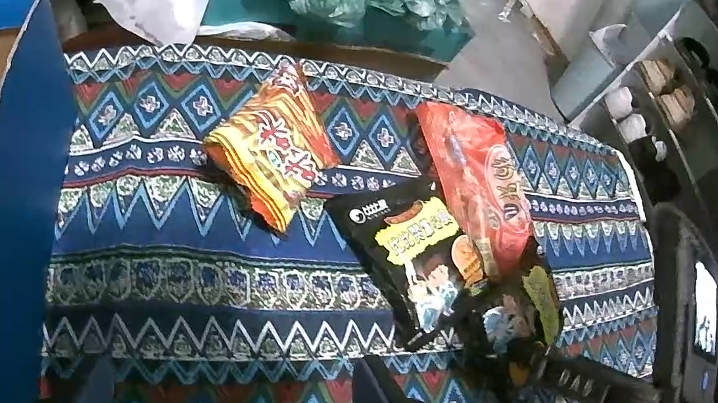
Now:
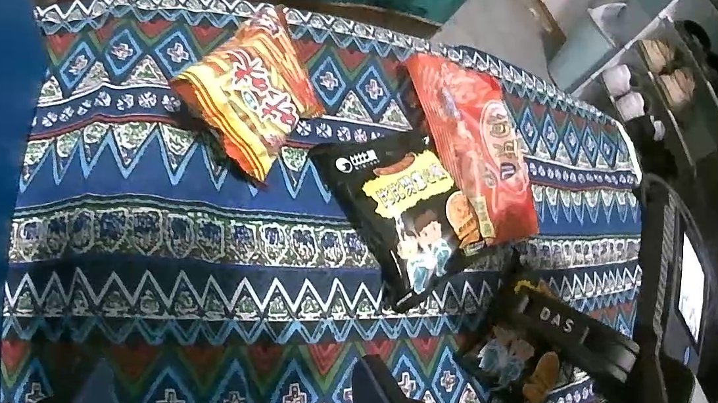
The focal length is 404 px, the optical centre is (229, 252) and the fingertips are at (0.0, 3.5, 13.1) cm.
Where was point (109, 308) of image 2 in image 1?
[146, 351]
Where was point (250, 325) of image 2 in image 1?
[274, 365]
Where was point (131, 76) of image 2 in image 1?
[159, 129]
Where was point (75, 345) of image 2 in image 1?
[114, 385]
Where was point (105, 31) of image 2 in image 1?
[132, 83]
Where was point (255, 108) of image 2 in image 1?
[279, 165]
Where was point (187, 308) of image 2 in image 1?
[217, 350]
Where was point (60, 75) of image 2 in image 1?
[89, 125]
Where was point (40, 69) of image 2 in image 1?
[70, 117]
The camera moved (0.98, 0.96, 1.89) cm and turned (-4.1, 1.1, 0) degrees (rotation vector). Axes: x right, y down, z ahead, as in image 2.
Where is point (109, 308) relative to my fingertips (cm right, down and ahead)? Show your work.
Match in image 1: (146, 351)
Lens distortion: small
Corrected for the turn = (146, 351) rotated by (4.1, -1.1, 0) degrees = (139, 321)
Parallax in x = 139 - 109 = 30 px
Pixels from centre = 139 - 229 = -90 px
Depth = (focal length * move right - pixels from centre * move ahead) / parallax = (404 * 0.98 - (-90) * 1.89) / 30 = (395.92 - (-170.1)) / 30 = 566.02 / 30 = 18.9 cm
Right of the camera: about -5.9 cm
Down from the camera: about 2.7 cm
Offset = (right, down, depth) - fingertips = (-5.9, 2.7, 18.9) - (0.0, 3.5, 13.1) = (-5.9, -0.8, 5.8) cm
Between the fingers? no
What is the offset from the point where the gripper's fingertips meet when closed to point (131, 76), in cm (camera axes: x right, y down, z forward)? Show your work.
Match in image 1: (159, 129)
Lens distortion: too large to triangulate
Depth: about 22.3 cm
Right of the camera: about -6.0 cm
Down from the camera: about -10.7 cm
Offset = (right, down, depth) - fingertips = (-6.0, -10.7, 22.3) - (0.0, 3.5, 13.1) = (-6.0, -14.2, 9.2) cm
Between the fingers? no
